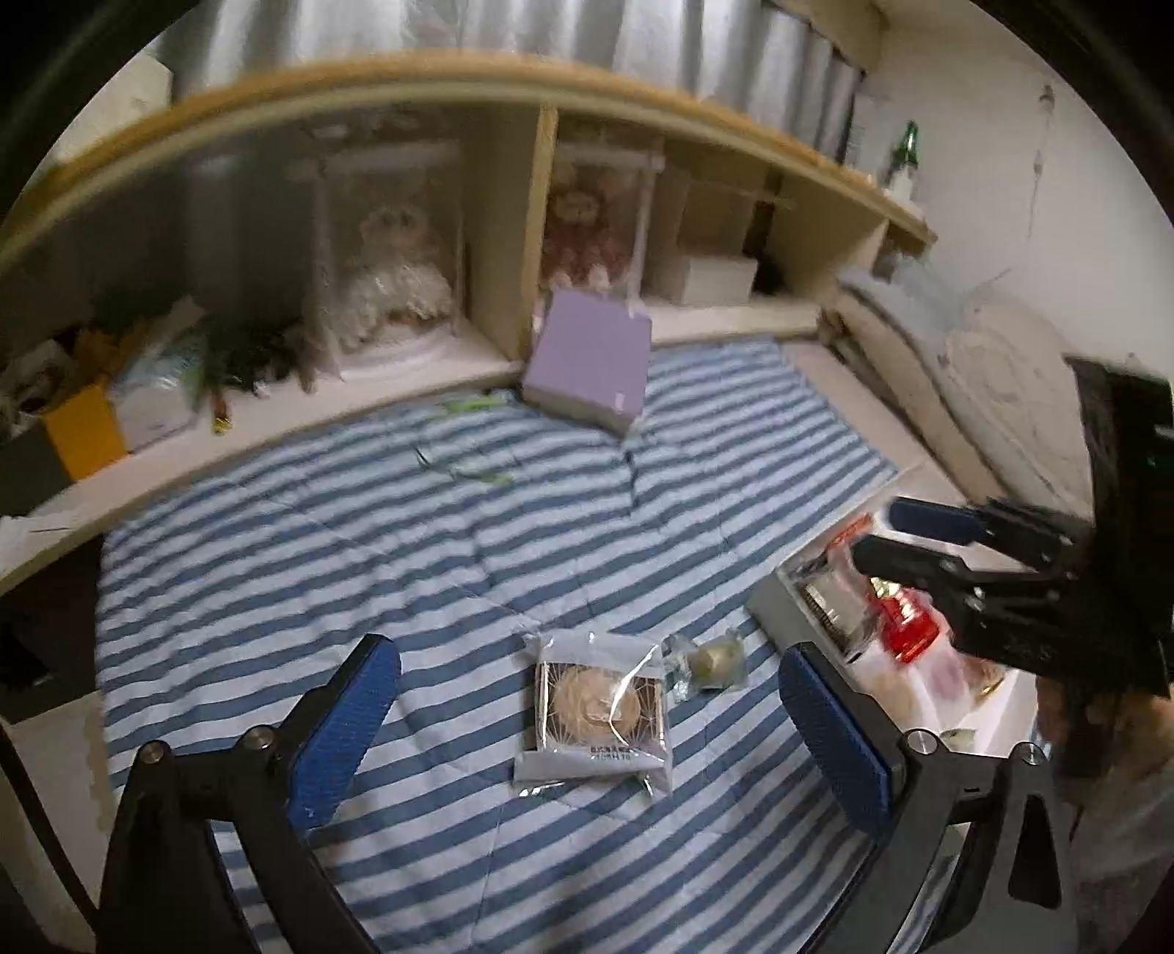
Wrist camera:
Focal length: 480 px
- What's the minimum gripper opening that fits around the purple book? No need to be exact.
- About 11 cm
